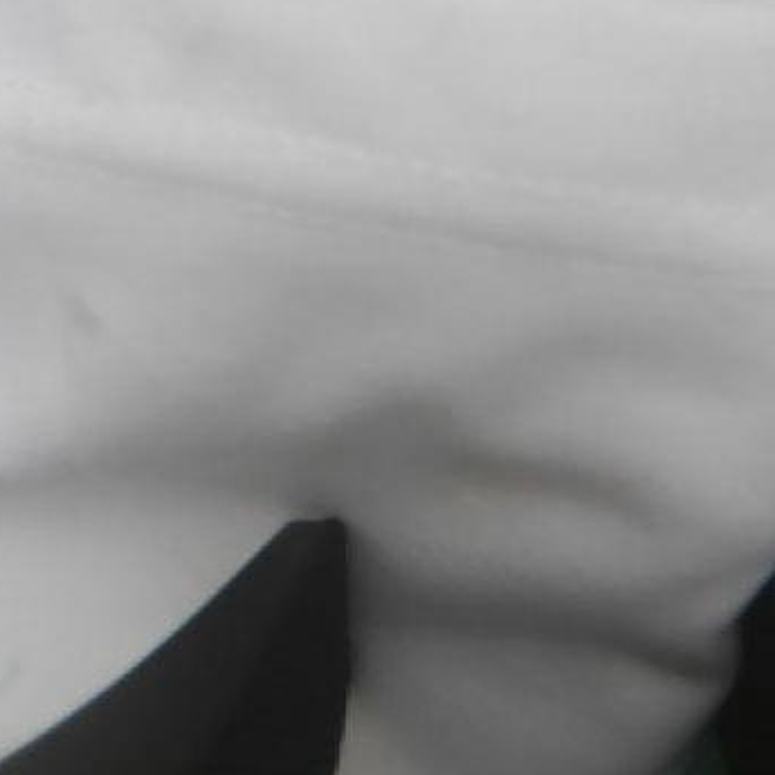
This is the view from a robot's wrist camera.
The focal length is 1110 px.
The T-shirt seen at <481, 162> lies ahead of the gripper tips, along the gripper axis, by 1.2 cm.
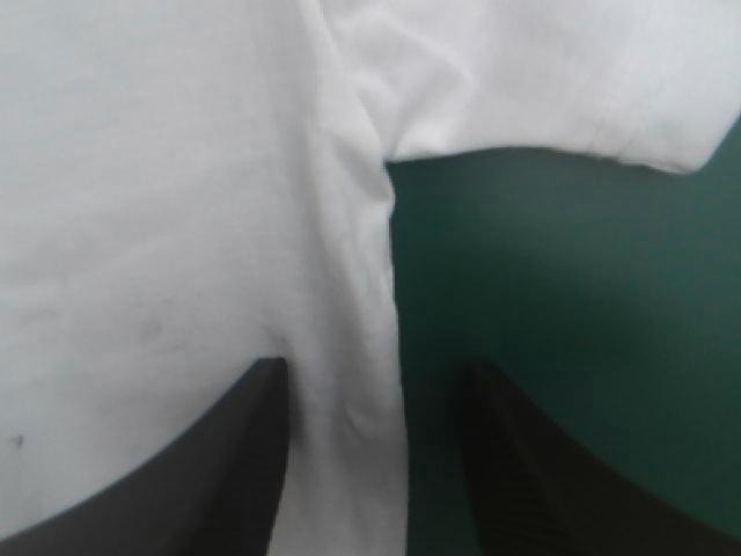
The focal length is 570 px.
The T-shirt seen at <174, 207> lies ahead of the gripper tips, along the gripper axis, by 0.9 cm.
